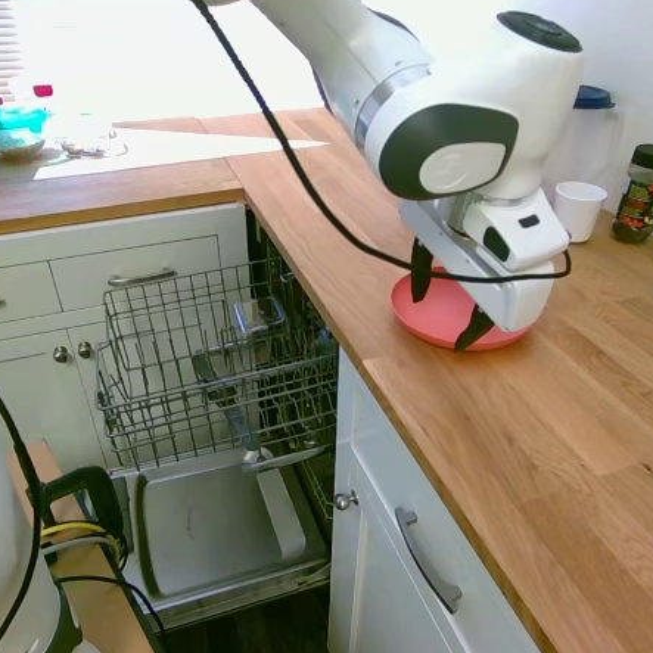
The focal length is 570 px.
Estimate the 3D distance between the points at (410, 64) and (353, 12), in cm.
6.3
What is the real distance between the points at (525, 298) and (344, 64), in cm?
26.2
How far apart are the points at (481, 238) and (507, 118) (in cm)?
12.1
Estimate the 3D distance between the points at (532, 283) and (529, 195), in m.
0.079
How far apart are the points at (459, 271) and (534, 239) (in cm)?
10.5
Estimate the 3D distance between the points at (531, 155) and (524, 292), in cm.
12.2
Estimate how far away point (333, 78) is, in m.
0.487
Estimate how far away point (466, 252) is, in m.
0.572
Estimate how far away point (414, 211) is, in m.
0.632
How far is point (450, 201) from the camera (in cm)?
52.8
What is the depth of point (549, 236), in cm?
50.4
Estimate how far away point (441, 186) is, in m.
0.443
